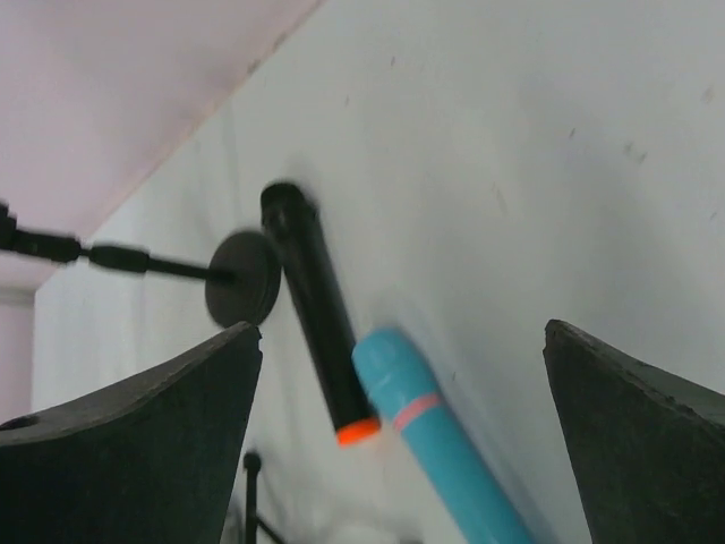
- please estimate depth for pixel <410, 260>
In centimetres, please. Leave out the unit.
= 39.0
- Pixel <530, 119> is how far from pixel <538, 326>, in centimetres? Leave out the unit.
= 14.9
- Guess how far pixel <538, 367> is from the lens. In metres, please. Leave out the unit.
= 0.307
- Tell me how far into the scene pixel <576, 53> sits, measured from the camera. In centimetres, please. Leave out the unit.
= 32.7
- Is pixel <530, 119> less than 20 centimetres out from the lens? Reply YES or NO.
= NO
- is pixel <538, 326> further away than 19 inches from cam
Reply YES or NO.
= NO
